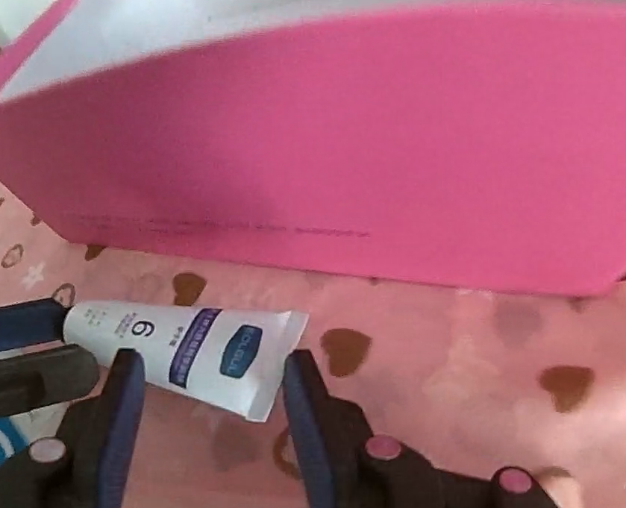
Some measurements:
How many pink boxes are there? One pink box.
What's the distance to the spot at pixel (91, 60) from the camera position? 254mm
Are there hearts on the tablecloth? Yes, brown hearts.
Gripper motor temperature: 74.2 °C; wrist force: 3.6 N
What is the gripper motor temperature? 74.2 °C
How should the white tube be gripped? Grip it gently around the middle so its contents don't squeeze out.
